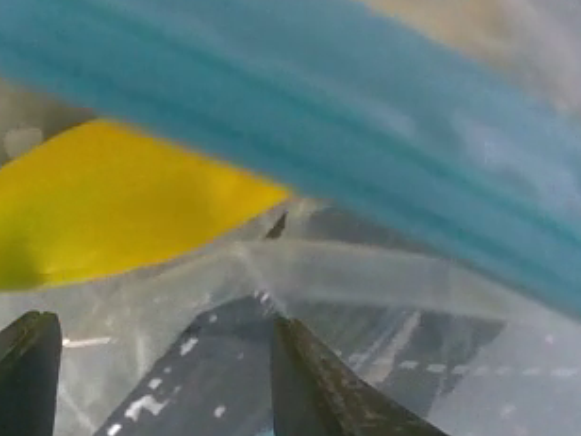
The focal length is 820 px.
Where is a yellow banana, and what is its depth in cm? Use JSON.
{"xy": [100, 204], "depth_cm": 15.6}
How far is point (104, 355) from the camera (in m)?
0.218
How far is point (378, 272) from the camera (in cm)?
24.6
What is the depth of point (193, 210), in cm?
16.3
